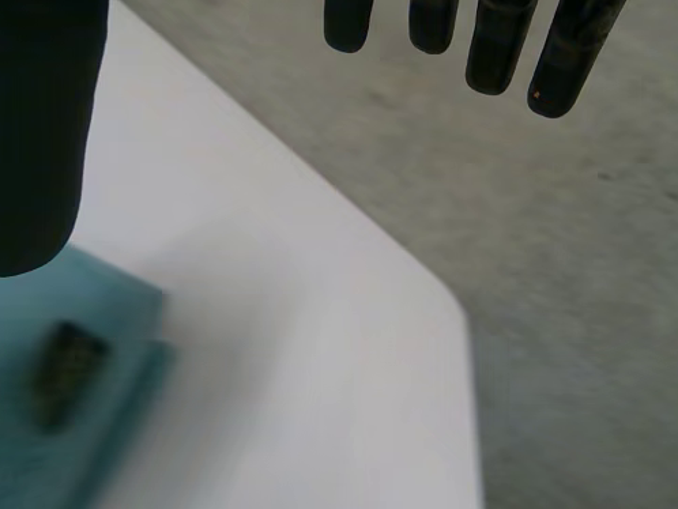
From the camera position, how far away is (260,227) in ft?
1.446

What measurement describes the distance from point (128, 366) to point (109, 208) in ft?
0.368

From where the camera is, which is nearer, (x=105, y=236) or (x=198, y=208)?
(x=105, y=236)

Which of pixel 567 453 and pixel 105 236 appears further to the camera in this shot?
pixel 567 453

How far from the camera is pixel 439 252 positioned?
2.065ft

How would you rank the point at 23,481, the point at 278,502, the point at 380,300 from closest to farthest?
the point at 23,481, the point at 278,502, the point at 380,300

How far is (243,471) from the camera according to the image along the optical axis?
276 millimetres

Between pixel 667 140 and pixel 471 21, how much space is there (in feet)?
0.754

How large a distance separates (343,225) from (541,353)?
30.5cm

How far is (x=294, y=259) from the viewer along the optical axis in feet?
1.464

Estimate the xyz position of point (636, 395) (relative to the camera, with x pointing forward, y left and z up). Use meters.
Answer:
(0.669, -0.365, -0.173)

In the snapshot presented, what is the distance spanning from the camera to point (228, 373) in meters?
0.310

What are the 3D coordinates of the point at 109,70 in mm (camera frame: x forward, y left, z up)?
(449, 198, 159)

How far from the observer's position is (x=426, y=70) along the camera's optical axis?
1.771 ft

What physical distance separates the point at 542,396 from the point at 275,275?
0.450 m

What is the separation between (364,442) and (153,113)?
12.27 inches

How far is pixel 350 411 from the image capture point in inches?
14.41

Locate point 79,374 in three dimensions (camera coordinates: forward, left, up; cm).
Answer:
(24.5, 11.8, -5.5)

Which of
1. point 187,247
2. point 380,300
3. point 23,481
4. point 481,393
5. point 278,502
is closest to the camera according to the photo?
point 23,481

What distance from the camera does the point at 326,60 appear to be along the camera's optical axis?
552 millimetres

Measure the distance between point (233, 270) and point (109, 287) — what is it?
0.103 meters

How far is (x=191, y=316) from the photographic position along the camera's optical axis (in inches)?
12.53

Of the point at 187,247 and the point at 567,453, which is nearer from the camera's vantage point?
the point at 187,247
